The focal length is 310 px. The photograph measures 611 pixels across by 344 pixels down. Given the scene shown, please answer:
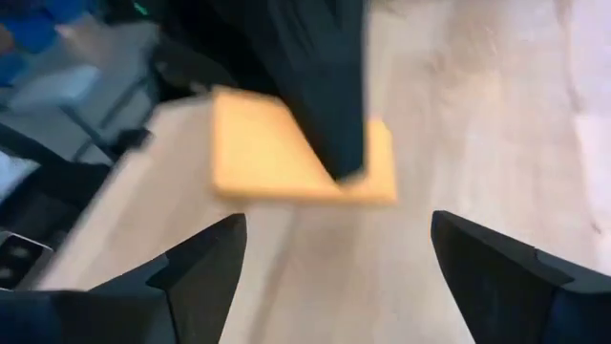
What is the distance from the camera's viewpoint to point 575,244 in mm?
183

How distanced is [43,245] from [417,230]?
331 mm

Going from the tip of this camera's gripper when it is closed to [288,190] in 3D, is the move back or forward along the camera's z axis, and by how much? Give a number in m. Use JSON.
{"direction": "back", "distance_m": 0.021}

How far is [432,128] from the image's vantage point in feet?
0.850

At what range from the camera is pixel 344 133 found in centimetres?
9.3

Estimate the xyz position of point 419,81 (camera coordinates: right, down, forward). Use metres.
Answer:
(0.107, -0.087, 0.293)

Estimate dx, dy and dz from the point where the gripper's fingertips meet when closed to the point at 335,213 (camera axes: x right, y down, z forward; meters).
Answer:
(0.012, 0.013, 0.130)

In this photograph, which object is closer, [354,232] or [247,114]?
[247,114]

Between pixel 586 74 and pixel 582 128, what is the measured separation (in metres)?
0.059

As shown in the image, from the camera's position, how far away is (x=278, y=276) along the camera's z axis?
0.223 metres

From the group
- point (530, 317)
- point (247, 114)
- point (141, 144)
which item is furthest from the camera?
point (141, 144)

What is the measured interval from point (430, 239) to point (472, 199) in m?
0.043

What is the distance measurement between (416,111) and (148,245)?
264 mm

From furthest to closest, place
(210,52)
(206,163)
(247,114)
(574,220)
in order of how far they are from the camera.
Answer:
(206,163)
(574,220)
(210,52)
(247,114)

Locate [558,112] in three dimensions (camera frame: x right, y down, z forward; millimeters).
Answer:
(194, -47, 235)

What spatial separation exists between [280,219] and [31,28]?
10.769ft

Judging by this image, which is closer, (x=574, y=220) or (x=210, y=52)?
(x=210, y=52)

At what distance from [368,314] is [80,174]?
0.348 meters

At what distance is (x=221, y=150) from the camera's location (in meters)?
0.084

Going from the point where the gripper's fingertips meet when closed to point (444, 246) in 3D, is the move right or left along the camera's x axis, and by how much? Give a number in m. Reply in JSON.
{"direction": "right", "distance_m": 0.031}

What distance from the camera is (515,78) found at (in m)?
0.265

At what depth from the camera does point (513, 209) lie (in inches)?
8.05

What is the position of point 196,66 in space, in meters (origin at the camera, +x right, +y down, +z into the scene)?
(-0.043, -0.041, 0.120)

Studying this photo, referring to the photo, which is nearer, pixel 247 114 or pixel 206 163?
pixel 247 114

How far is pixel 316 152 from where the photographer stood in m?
0.094

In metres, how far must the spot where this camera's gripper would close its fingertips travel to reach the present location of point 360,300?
0.112

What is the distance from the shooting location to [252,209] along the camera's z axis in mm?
262
